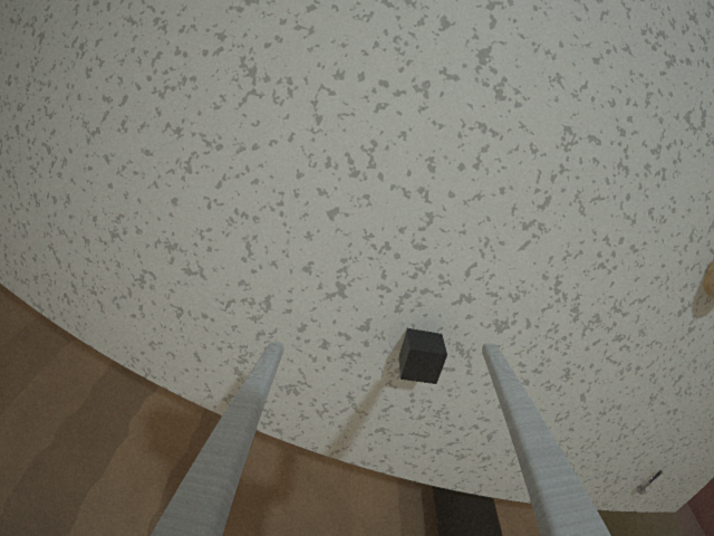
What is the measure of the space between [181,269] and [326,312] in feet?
0.34

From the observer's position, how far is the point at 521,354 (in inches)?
9.99

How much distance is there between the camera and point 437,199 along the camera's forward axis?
214 millimetres

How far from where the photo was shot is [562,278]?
0.750 ft

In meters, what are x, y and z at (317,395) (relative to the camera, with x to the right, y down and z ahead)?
(-0.031, 0.097, 0.277)

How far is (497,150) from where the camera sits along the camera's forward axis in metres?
0.20

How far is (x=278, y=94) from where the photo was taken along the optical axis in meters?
0.20

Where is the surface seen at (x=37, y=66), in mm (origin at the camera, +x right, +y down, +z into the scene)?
(-244, -149, 184)

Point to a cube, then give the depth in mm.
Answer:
[422,356], 228 mm

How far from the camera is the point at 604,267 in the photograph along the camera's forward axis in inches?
8.80

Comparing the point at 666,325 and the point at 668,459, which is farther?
the point at 668,459

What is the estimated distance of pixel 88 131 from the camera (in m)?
0.20

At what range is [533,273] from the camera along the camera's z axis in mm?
228

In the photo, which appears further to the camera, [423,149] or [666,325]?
[666,325]

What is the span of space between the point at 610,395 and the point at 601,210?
0.18m

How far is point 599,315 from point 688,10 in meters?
0.24

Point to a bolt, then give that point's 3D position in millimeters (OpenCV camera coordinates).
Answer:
[642, 488], at (359, 285, 326)

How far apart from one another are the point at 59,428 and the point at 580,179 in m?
0.61
